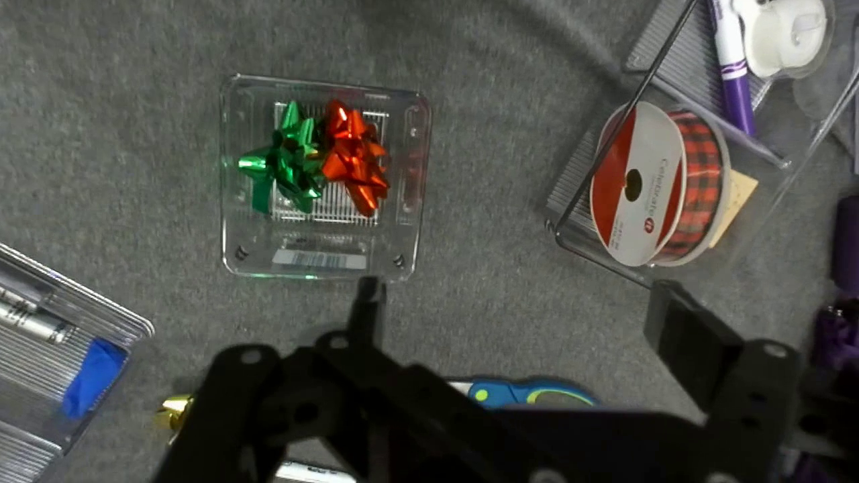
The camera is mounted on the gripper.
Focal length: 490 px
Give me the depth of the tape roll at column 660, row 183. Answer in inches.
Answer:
Approx. 10.7 in
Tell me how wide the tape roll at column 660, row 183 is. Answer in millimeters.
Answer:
Approx. 81 mm
